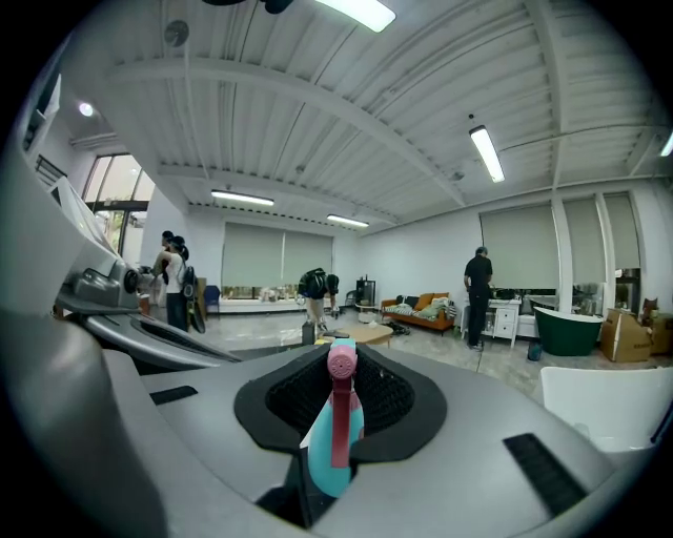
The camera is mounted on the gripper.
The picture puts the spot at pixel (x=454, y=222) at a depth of 309 cm.
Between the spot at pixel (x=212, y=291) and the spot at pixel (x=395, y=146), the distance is 474 cm.
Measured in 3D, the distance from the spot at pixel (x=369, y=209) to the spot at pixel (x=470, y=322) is 317 cm.
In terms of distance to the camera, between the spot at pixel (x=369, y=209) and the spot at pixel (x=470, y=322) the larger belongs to the spot at pixel (x=369, y=209).
